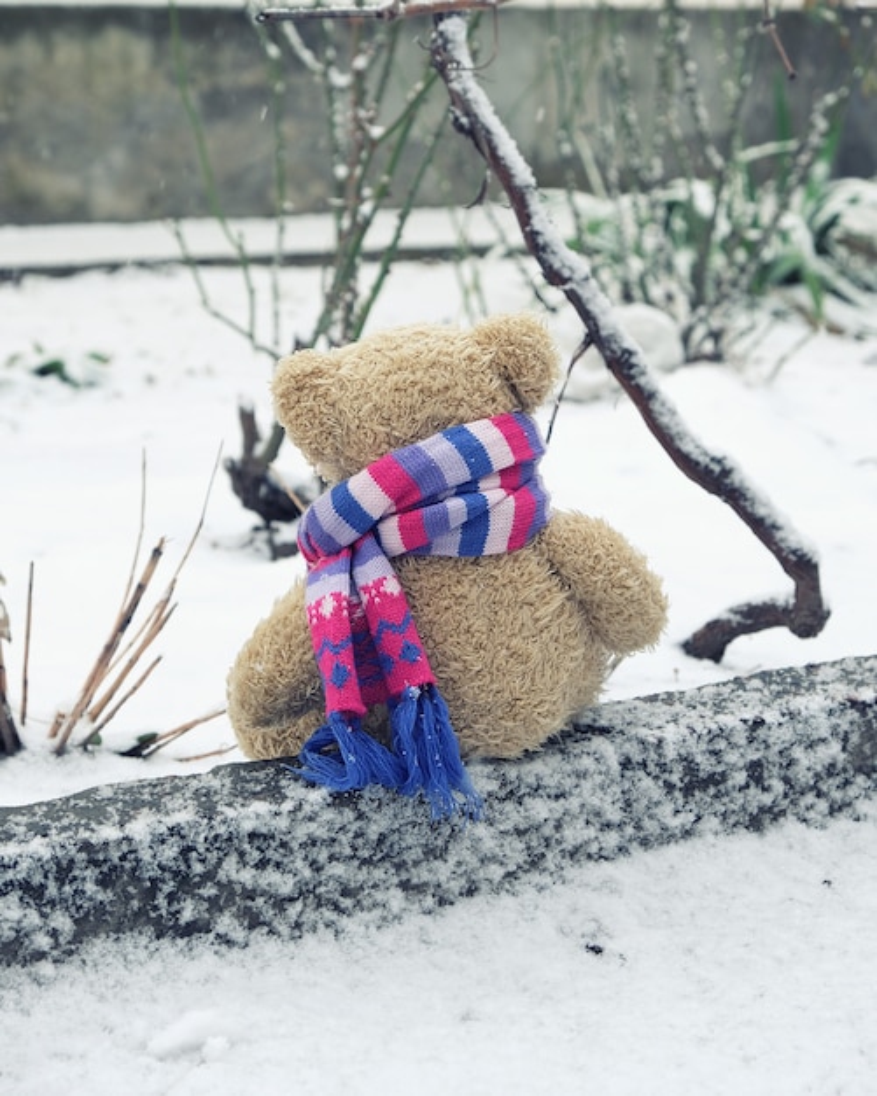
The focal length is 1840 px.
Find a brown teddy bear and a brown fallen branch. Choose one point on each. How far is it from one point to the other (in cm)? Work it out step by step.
Brown teddy bear: pixel (434, 568), depth ≈ 128.9 cm
Brown fallen branch: pixel (629, 361), depth ≈ 145.5 cm
Offset across the image ≈ 22.3 cm
Depth offset = 145.5 - 128.9 = 16.6 cm
Total distance = sqrt(offset across the image^2 + depth offset^2) = sqrt(22.3^2 + 16.6^2) = 27.8 cm
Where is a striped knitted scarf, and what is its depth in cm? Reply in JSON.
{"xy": [375, 610], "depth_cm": 125.8}
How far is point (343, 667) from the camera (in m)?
1.248
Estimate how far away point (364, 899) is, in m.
1.309
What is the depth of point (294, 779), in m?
1.298
